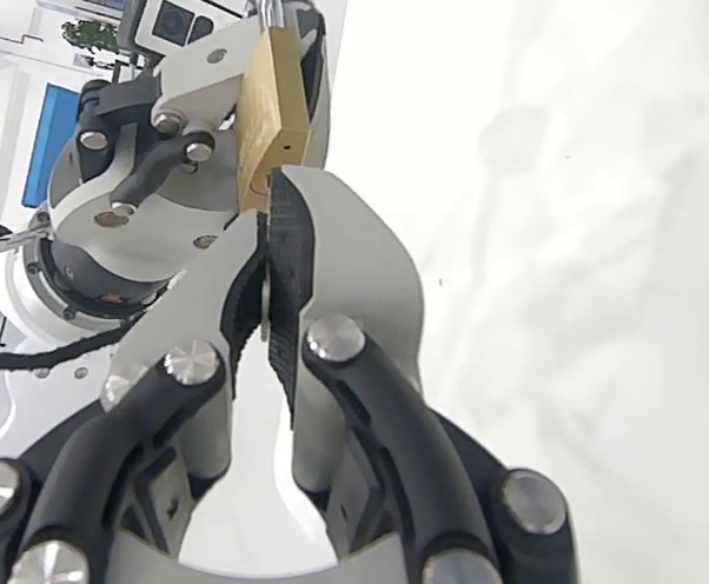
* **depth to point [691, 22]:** 27.0 cm
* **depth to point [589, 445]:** 31.6 cm
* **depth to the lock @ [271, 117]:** 16.3 cm
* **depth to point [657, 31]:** 28.5 cm
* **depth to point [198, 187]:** 20.7 cm
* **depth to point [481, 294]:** 39.3 cm
